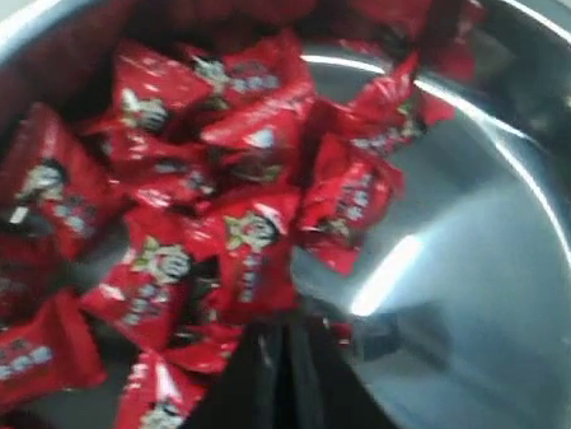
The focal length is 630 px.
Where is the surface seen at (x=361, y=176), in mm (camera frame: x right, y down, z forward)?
(21, -10, 171)

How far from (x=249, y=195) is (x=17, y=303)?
6.7 centimetres

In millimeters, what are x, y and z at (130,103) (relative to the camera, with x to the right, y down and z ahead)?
(-41, -29, 164)

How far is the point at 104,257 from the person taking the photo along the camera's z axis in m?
0.179

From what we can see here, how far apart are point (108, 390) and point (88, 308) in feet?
0.082

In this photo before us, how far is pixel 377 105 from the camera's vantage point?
17.7cm

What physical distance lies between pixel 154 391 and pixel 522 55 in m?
0.136

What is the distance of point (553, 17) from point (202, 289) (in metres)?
0.117

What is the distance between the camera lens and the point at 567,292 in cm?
19.3

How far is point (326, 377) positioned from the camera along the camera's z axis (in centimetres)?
9.2

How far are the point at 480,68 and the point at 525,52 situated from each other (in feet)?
0.050

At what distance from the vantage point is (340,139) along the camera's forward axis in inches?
6.65

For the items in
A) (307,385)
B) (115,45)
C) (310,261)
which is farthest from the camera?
(310,261)

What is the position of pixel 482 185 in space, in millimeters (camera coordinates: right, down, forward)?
(61, -9, 193)

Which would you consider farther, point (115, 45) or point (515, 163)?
point (515, 163)

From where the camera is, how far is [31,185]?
163mm

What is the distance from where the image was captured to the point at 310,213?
174mm

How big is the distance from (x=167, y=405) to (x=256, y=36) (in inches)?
4.14

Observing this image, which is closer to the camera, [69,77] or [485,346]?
[69,77]

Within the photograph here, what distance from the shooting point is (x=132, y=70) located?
16.4 cm

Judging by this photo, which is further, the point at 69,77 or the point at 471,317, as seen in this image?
the point at 471,317

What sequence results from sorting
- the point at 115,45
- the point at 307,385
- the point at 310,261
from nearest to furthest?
the point at 307,385 → the point at 115,45 → the point at 310,261

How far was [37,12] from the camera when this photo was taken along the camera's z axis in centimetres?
14.6
